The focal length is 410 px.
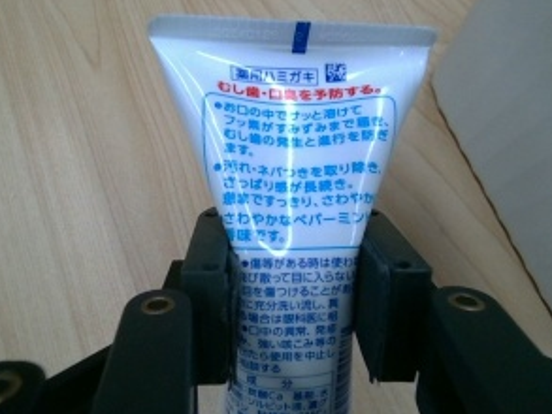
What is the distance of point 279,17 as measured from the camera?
0.660ft

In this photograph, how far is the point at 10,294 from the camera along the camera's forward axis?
15.7 centimetres

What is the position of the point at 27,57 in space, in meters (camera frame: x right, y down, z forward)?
(-0.119, -0.072, 0.188)

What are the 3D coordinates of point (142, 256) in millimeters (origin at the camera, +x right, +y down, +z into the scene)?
(-55, 20, 164)

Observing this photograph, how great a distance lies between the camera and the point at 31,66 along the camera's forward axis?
0.614 feet

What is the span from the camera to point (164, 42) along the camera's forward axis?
75mm

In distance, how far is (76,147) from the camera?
17.7 cm

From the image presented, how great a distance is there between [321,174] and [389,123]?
0.016m

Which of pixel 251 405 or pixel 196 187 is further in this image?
pixel 196 187

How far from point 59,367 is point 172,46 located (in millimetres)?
134

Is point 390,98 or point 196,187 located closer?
point 390,98

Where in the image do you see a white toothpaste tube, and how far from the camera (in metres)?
(296, 159), 0.077 metres

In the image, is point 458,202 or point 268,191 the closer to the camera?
point 268,191

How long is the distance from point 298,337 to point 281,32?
2.31 inches

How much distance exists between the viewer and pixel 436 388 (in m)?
0.068

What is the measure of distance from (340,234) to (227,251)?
0.022 m

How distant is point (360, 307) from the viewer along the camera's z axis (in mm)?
84

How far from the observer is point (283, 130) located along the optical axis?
76 mm
